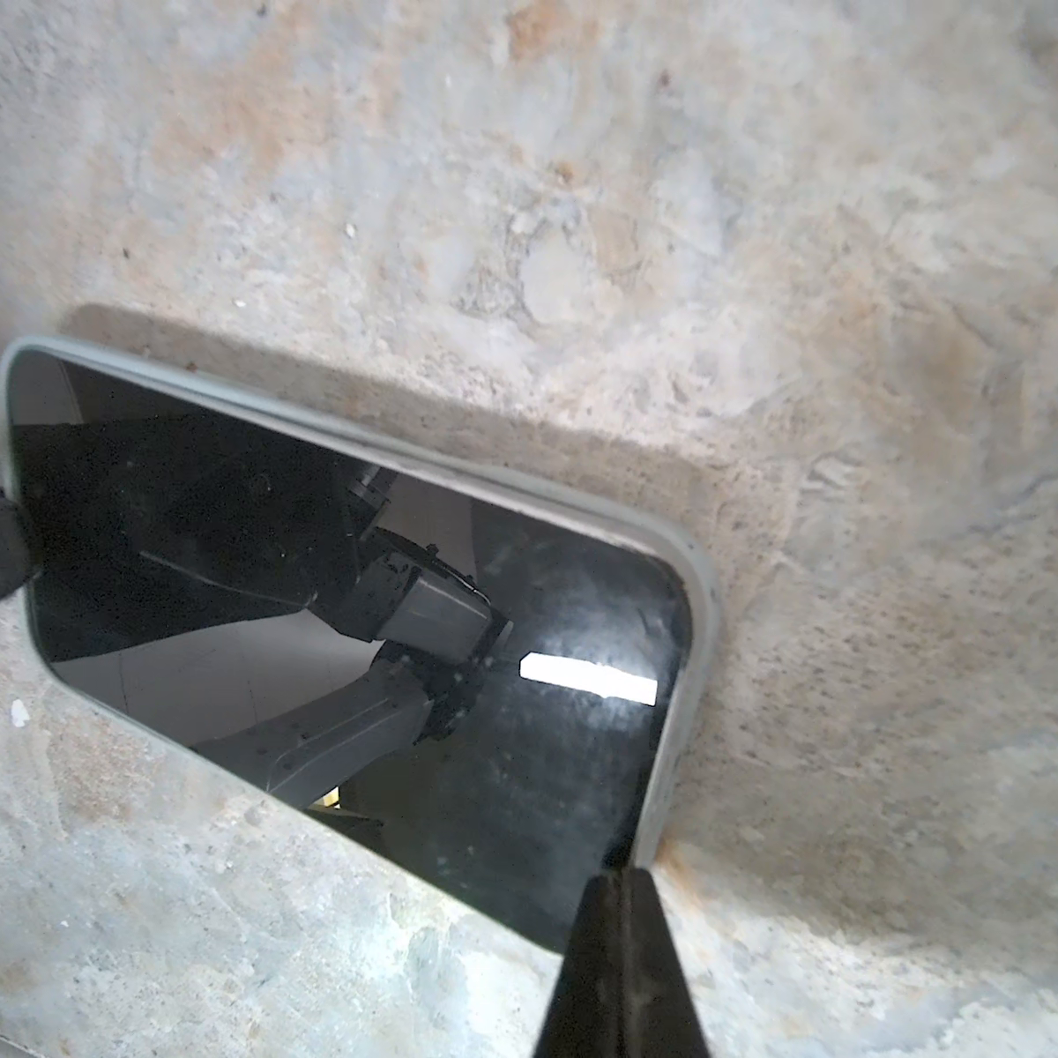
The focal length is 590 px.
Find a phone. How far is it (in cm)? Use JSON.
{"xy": [414, 633], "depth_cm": 10.8}
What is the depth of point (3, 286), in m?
0.13
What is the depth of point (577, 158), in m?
0.09
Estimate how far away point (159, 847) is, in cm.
15.9
